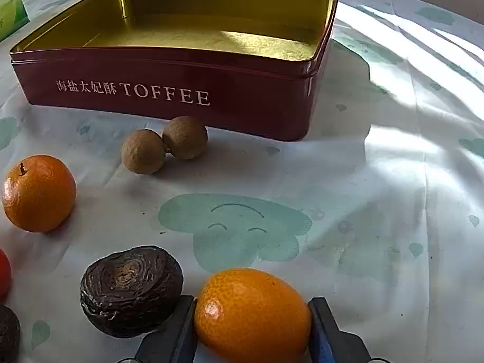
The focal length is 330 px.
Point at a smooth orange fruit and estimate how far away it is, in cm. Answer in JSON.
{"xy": [252, 318], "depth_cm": 9.6}
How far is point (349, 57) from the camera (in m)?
0.250
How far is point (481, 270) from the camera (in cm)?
13.8
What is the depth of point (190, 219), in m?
0.153
